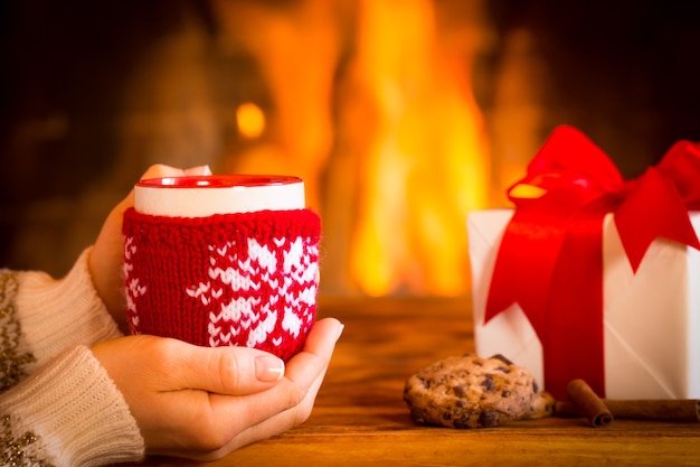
**Question:** How wide is the cinnamon stick @ 641,409, so I know how far to open the claw?
**Answer:** The real-world width of the cinnamon stick @ 641,409 is close to 0.01m.

**Question:** Is the red mug @ 224,260's width under 0.21m? (Y/N)
**Answer:** Y

**Question:** Longest side of the chocolate chip cookie @ 474,393 — how long?
**Answer:** Measured end to end, the chocolate chip cookie @ 474,393 is approximately 0.08m.

**Question:** Give me the direct distance from the chocolate chip cookie @ 474,393 to the cinnamon stick @ 641,409.
**Answer:** The vector from the chocolate chip cookie @ 474,393 to the cinnamon stick @ 641,409 has a length of 0.09m.

**Question:** how far away is the cinnamon stick @ 641,409 from the camera in this shot
**Answer:** The estimated depth of the cinnamon stick @ 641,409 from the camera is 0.59m.

**Question:** Tell me the distance from the viewpoint to the chocolate chip cookie @ 474,393.
**Answer:** The camera sees the chocolate chip cookie @ 474,393 at a depth of 0.58m.

